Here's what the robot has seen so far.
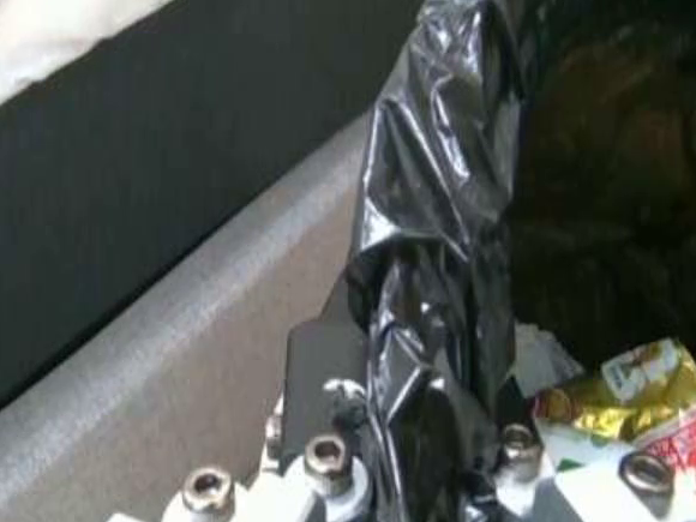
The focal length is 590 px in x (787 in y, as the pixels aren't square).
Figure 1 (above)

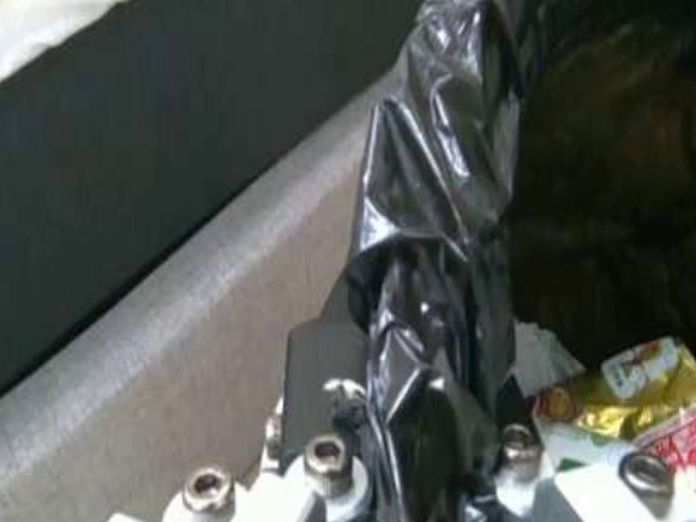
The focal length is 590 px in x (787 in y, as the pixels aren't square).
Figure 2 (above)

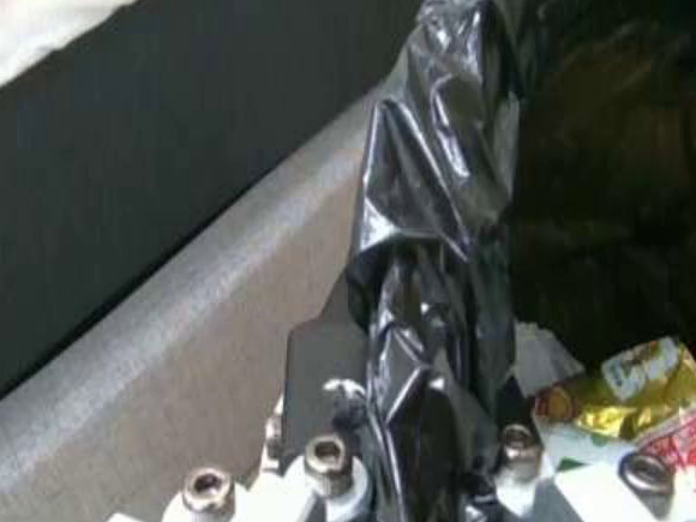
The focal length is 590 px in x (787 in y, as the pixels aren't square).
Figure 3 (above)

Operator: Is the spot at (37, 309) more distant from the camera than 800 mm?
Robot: no
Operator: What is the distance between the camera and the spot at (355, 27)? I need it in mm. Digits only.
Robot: 465
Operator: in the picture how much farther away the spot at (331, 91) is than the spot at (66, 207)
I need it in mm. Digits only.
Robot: 125
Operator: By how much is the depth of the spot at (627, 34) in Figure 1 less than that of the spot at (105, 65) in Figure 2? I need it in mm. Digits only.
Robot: 150
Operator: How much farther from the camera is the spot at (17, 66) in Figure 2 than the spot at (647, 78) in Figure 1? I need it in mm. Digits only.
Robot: 90
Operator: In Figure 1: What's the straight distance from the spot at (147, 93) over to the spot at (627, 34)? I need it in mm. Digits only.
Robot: 271
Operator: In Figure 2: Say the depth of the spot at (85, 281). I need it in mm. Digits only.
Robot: 371
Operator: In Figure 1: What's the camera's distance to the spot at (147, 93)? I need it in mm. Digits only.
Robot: 359
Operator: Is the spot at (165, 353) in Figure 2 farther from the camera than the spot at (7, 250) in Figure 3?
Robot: yes
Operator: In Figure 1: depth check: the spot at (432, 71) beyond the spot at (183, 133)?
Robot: no
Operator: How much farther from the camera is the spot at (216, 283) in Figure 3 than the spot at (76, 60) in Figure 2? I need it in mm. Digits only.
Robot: 94
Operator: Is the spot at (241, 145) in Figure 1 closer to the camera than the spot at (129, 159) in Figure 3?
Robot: no
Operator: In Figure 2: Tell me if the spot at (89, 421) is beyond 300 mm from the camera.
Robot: yes
